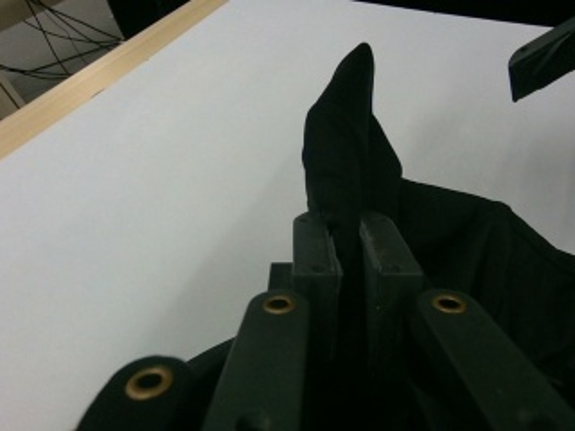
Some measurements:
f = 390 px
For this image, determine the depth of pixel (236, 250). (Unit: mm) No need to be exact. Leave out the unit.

249

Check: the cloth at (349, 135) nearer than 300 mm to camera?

yes

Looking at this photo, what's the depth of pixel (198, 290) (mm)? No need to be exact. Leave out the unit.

234

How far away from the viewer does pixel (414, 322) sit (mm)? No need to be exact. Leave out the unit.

70

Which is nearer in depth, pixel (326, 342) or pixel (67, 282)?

pixel (326, 342)

